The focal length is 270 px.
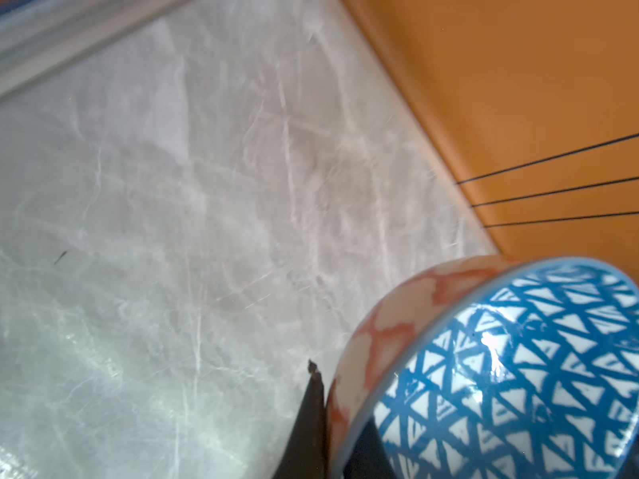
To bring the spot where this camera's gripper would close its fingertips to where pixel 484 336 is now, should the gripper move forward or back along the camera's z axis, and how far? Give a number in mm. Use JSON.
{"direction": "forward", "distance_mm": 23}

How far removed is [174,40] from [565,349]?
288 millimetres

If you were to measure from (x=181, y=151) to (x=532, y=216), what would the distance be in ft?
1.20

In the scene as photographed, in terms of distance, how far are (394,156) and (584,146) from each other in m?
0.16

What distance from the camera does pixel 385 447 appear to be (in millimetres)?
64

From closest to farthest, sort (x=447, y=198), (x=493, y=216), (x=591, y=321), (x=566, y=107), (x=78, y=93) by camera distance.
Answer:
(x=591, y=321)
(x=78, y=93)
(x=566, y=107)
(x=447, y=198)
(x=493, y=216)

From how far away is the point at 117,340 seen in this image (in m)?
0.18

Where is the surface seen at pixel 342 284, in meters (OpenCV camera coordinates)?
(0.021, 0.038, 0.249)

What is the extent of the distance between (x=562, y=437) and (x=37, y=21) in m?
0.34

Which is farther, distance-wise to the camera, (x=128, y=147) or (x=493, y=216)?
(x=493, y=216)

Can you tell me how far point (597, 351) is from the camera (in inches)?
3.70

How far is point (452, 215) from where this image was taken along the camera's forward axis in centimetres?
30.8

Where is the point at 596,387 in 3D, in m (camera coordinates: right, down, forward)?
(0.104, 0.052, 0.095)

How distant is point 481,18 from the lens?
21.0 cm

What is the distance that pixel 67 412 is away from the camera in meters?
0.17

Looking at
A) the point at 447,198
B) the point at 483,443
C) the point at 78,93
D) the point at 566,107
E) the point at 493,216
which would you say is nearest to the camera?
the point at 483,443

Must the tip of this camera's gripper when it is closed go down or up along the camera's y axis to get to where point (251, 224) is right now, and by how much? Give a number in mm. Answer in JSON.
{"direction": "up", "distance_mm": 61}

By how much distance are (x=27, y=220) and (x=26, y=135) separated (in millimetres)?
48

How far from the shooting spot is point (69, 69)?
179 mm

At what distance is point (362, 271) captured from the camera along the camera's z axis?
25.8cm

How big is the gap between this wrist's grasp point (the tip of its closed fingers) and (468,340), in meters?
0.07

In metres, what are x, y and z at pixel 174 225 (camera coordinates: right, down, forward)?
(-0.102, -0.010, 0.198)

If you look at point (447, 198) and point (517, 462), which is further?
point (447, 198)

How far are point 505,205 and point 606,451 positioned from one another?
0.908 ft

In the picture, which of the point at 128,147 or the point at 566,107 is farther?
the point at 566,107

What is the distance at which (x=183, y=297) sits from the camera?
7.84 inches

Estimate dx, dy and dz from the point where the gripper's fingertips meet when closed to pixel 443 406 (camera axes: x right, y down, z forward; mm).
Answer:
(51, 21, 23)
